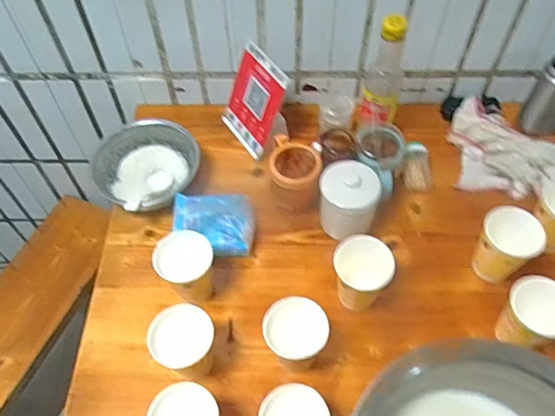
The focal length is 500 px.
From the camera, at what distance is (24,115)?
1.03m

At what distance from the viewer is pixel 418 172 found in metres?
0.85

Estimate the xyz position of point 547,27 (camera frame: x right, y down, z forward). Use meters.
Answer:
(0.452, -0.301, 0.827)

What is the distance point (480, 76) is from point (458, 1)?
0.17 metres

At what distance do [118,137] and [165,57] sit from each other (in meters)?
0.17

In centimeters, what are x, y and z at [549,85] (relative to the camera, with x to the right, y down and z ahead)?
(45.8, -20.7, 83.4)

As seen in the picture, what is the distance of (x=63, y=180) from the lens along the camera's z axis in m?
1.22

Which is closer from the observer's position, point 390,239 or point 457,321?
point 457,321

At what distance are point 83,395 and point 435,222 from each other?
23.37 inches

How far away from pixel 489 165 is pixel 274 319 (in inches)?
18.98

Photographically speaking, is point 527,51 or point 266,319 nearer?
point 266,319

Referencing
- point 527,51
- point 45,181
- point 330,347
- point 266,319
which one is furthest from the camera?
point 45,181

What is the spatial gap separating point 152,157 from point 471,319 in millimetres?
595

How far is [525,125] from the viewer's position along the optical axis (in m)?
0.90

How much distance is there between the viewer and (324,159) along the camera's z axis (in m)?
0.79

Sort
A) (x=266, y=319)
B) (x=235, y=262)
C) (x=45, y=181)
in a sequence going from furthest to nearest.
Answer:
(x=45, y=181), (x=235, y=262), (x=266, y=319)

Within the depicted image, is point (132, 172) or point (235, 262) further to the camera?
point (132, 172)

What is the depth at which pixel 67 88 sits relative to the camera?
0.96 metres

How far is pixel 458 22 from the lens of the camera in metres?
0.82

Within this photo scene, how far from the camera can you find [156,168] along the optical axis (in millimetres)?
889

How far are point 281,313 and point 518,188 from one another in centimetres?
47.3

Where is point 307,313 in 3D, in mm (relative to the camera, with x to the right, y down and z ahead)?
(37, 130, 611)

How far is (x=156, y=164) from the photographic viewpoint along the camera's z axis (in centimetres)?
89.5
